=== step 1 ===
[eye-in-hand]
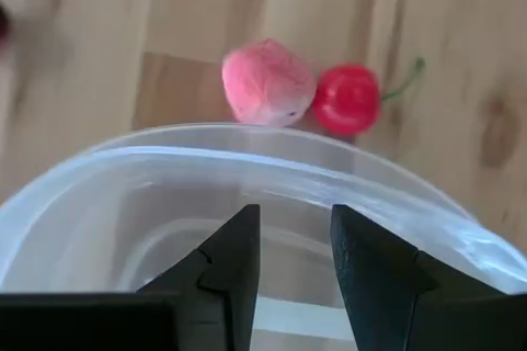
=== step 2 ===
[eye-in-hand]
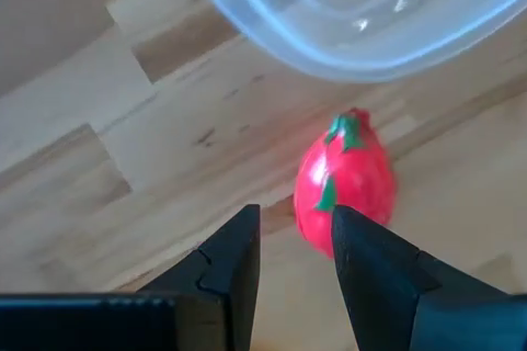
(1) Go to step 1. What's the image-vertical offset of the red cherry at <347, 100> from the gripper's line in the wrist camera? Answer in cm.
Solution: up by 3.2
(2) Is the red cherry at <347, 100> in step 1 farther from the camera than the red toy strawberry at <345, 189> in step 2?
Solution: no
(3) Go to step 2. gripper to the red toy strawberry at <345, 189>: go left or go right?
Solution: right
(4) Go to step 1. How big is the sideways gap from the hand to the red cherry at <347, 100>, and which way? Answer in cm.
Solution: right by 1.8
